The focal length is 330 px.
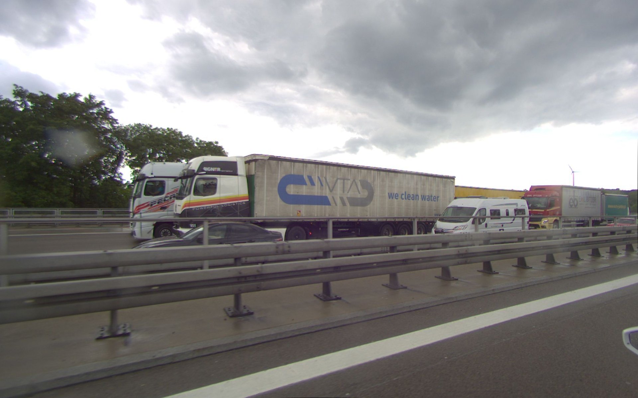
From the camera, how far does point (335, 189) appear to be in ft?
54.0

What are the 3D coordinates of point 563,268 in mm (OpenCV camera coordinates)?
(5331, 1415, 7215)

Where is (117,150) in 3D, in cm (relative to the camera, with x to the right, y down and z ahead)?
(-2607, -629, 4189)

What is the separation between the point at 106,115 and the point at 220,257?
167 ft

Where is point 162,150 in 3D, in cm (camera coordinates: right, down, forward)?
(-2333, -713, 4793)

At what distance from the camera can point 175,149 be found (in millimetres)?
46169

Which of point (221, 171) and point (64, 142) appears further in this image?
point (64, 142)

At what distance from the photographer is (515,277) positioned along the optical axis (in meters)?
6.10

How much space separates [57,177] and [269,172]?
98.9 ft

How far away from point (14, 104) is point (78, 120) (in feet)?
18.3

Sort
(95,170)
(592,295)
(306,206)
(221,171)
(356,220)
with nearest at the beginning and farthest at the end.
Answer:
1. (592,295)
2. (221,171)
3. (306,206)
4. (356,220)
5. (95,170)

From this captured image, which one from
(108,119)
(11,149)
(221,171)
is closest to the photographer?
(221,171)

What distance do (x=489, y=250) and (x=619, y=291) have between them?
2.14m

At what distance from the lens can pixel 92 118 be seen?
39834 millimetres

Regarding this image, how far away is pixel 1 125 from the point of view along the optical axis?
31144 millimetres

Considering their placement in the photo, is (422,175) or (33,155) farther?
(33,155)

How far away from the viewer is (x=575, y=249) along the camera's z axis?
9870 millimetres

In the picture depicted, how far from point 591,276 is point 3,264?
15.3 metres

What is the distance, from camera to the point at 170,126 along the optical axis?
49.9 m

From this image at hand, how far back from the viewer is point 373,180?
17.8 m

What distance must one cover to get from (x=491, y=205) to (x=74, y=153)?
37696mm

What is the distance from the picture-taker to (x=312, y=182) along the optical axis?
15.7m

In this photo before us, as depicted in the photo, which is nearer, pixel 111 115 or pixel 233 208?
pixel 233 208
